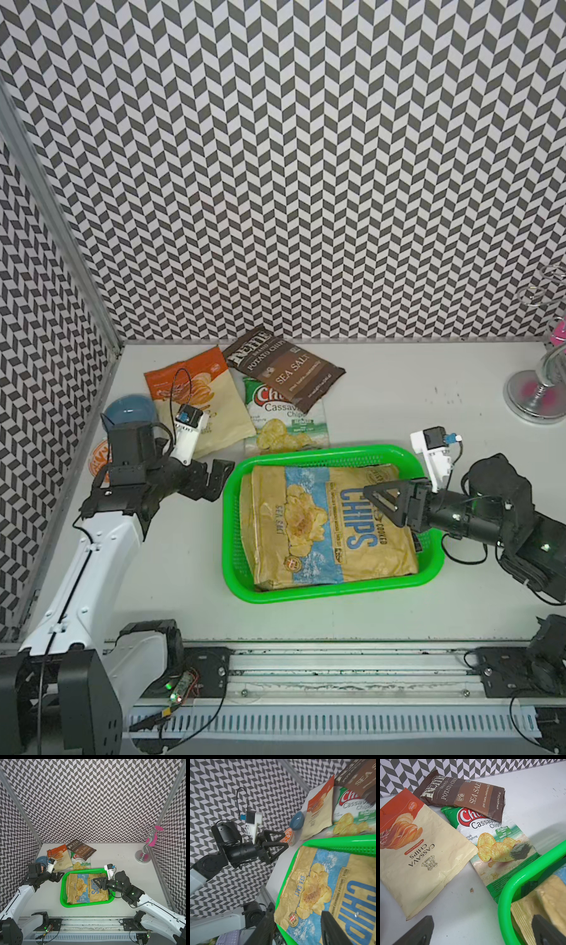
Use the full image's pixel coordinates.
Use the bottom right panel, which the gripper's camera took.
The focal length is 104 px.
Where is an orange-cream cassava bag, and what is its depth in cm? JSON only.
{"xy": [409, 848], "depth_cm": 22.7}
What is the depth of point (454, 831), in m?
0.247
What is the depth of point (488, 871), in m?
0.244
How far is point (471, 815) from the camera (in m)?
0.285
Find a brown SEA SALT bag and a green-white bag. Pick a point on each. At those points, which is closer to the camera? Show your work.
Brown SEA SALT bag: pixel (465, 794), depth ≈ 30.3 cm
Green-white bag: pixel (493, 842), depth ≈ 27.4 cm
Depths: 27.4 < 30.3
Closer: green-white bag
